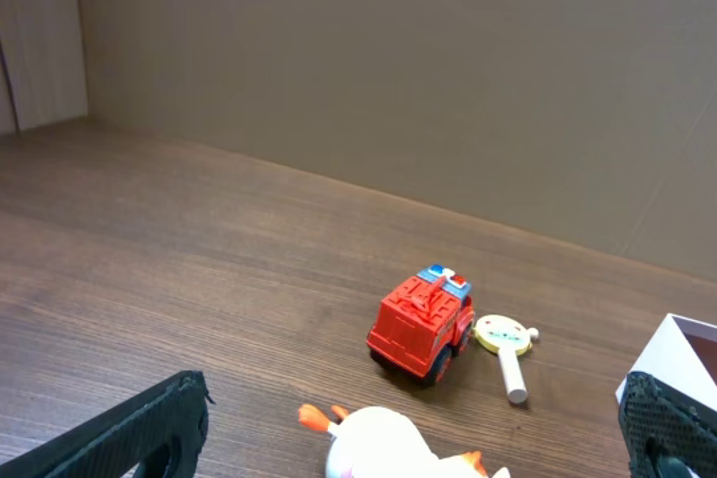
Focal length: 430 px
How much do the fingers need to go left or right to get in line with the red toy near (425, 316), in cm?
=> Right by 0.6 centimetres.
